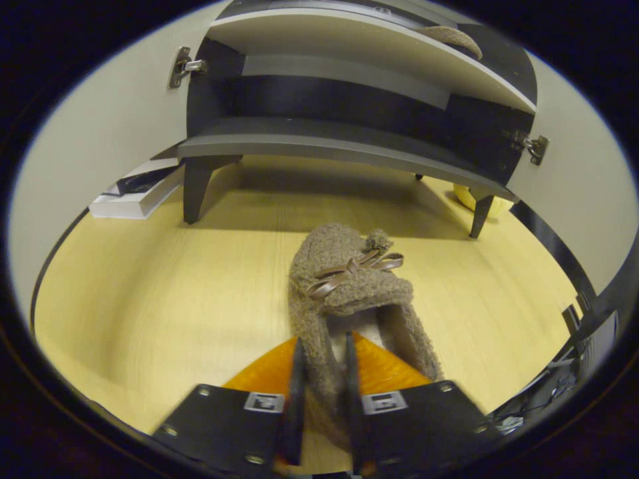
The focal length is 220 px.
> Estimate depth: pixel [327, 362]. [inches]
4.5 inches.
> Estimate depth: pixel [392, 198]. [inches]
15.2 inches.
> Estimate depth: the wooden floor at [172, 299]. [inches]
6.7 inches.
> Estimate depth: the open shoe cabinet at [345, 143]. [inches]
8.3 inches.
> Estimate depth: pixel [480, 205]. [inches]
11.5 inches.
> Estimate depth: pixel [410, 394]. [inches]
2.4 inches.
